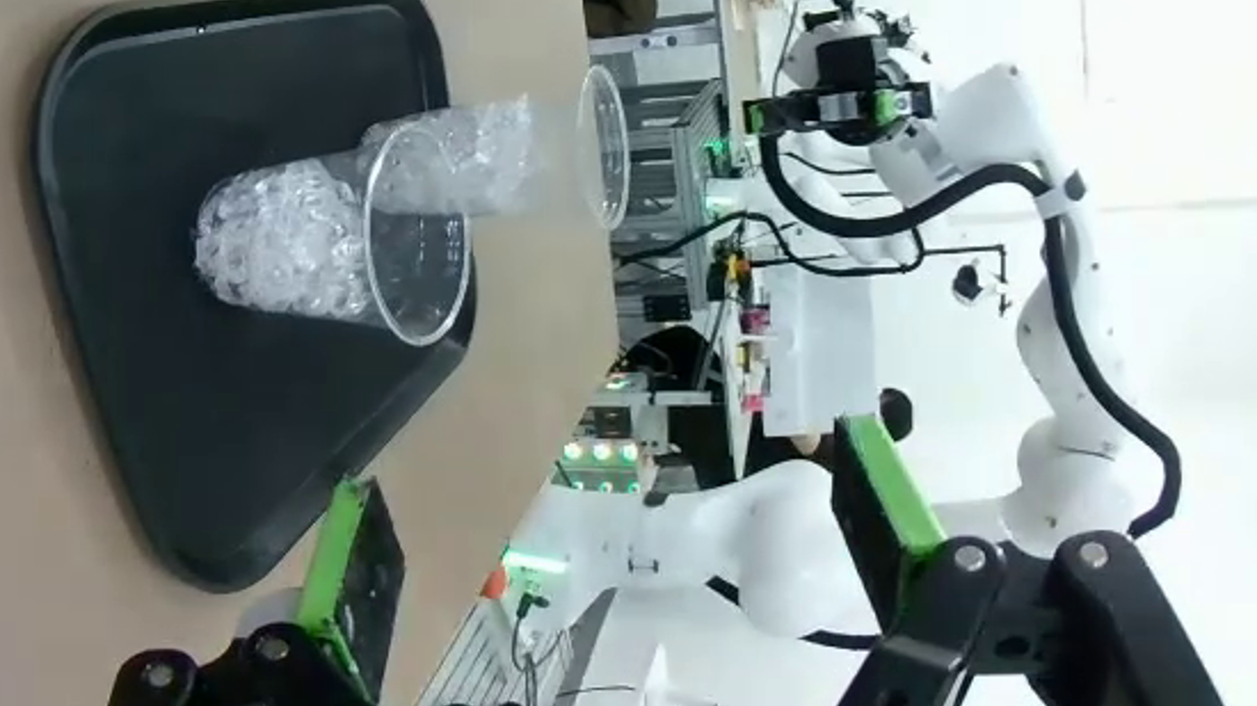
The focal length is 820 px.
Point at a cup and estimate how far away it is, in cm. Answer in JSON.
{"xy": [300, 236], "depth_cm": 31.7}
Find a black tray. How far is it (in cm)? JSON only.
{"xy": [234, 412], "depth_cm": 36.7}
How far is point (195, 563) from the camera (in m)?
0.332
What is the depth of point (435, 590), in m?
0.557
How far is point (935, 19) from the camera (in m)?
3.772
